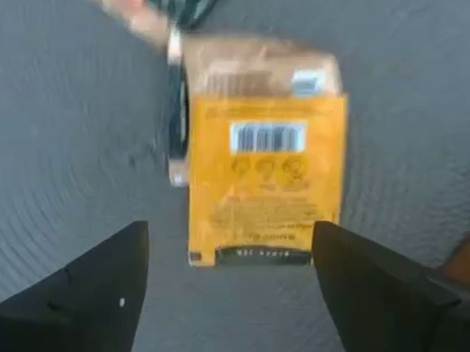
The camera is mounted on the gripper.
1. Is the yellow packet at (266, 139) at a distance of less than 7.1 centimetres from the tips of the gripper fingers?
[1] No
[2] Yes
2
